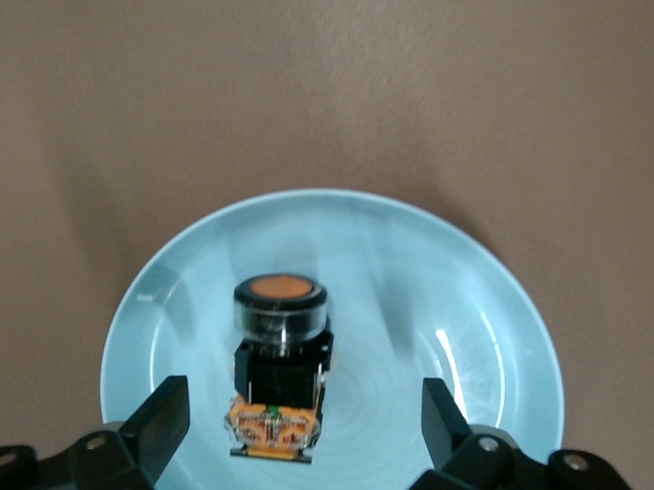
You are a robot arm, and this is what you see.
**With the gripper opened to 60 mm, will the component at <282, 357> fit between the fingers?**
Yes

**How far into the scene is the component at <282, 357>, counting from the camera? Roughly is fine.**
144 mm

**How long is the component at <282, 357> in actual size? Roughly is fine.**
71 mm

